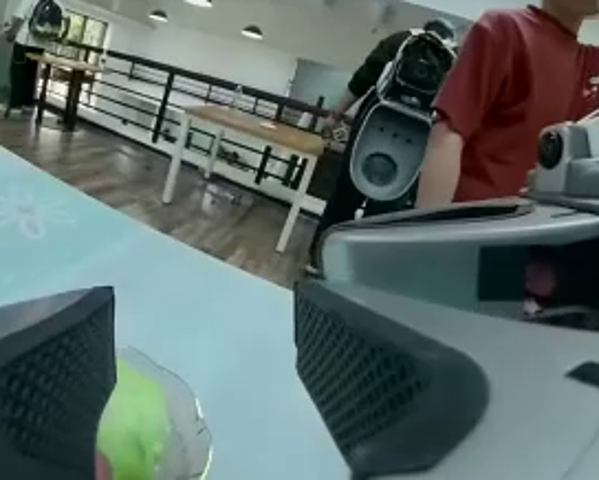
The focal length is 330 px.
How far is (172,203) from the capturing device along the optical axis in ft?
7.375

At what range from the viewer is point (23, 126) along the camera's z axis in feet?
7.298

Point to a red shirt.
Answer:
[553, 102]

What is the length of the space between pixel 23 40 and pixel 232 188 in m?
2.624

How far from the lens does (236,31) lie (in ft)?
11.155

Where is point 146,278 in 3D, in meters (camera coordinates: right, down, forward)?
(-0.195, 0.059, 0.418)

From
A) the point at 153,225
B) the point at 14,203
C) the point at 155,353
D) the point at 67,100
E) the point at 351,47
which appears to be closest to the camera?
the point at 155,353

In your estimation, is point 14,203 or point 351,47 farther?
point 351,47

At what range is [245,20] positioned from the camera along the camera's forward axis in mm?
3333

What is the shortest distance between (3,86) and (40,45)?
1.155m

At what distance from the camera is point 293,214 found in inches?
87.06

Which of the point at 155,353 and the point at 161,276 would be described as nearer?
the point at 155,353

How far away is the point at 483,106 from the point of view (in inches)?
22.14

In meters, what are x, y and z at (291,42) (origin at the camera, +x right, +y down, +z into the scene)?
(0.011, -2.203, 3.380)

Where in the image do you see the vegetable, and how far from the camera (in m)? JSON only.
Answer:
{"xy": [135, 434], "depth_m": 0.197}

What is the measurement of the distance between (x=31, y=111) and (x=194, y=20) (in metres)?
2.339

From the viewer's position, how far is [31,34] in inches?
83.33

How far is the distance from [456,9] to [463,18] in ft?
0.297

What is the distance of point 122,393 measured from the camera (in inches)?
8.30

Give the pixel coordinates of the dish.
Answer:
(172,459)
